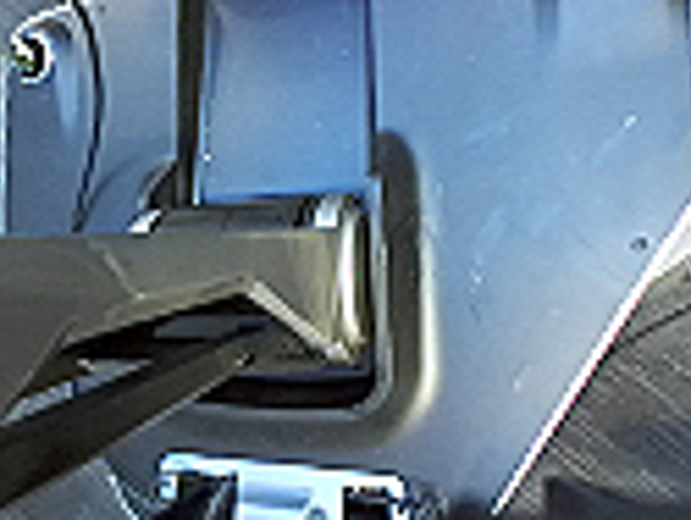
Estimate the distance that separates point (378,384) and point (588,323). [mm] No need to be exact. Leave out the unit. 156
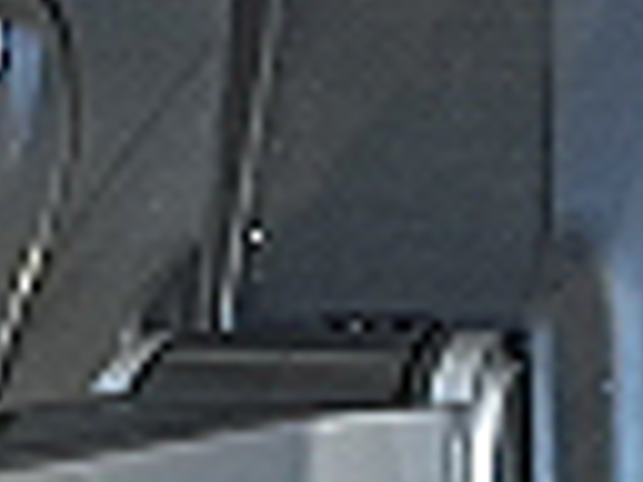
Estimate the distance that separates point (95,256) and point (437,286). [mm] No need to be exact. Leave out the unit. 198
